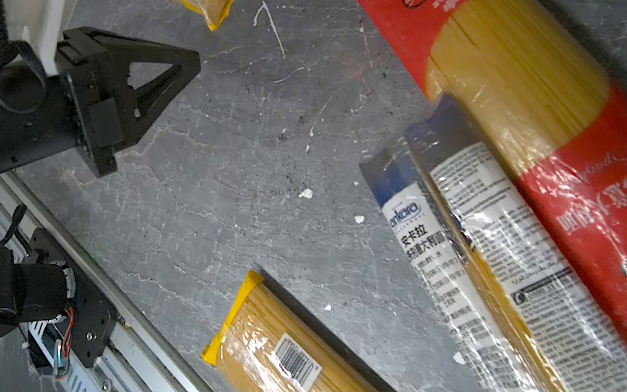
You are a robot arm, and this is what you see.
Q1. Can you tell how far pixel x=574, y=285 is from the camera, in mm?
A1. 255 mm

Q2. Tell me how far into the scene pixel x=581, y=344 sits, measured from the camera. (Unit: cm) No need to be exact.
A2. 25 cm

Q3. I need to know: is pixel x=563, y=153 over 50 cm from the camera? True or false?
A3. false

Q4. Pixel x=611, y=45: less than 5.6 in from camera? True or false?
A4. false

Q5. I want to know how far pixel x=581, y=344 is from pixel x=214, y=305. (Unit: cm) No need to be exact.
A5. 28 cm

